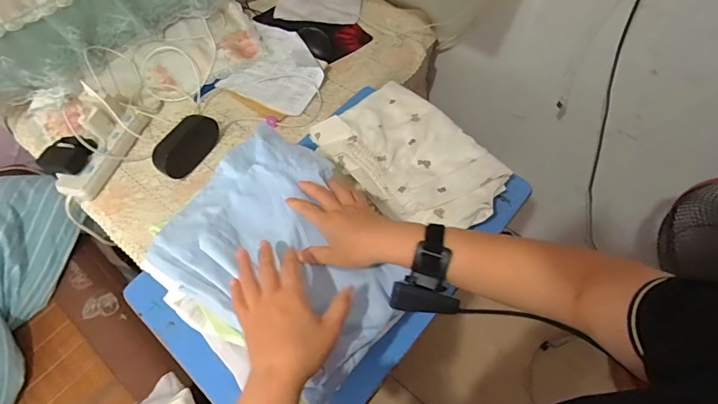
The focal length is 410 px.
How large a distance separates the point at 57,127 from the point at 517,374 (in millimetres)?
1314

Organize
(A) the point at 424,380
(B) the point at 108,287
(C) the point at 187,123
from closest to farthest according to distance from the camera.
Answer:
(C) the point at 187,123 → (B) the point at 108,287 → (A) the point at 424,380

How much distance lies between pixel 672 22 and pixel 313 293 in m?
0.784

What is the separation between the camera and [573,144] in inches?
40.02

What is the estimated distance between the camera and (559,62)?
2.925 feet

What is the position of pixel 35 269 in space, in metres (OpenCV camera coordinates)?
(-0.783, 0.164, 0.985)

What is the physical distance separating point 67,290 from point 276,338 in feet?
3.073

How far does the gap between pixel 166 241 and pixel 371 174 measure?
12.40 inches

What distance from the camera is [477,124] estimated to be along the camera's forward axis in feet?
3.912

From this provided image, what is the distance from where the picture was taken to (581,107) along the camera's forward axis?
36.42 inches

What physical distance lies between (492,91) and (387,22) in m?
0.328

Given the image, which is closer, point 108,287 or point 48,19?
point 48,19

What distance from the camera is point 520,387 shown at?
1193 mm

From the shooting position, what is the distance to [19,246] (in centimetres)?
96.7

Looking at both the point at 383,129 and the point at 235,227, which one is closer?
the point at 235,227

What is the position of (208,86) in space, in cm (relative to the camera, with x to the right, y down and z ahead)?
(-33.2, -25.4, 89.5)

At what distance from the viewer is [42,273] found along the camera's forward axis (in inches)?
39.17

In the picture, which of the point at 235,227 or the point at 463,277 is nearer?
the point at 463,277

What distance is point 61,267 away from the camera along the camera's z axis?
1.025m

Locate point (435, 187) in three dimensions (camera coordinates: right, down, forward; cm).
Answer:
(12.3, -2.3, 65.0)

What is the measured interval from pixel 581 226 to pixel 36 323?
143.4 cm

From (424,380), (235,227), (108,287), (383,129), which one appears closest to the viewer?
(235,227)

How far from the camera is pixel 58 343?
0.952 metres
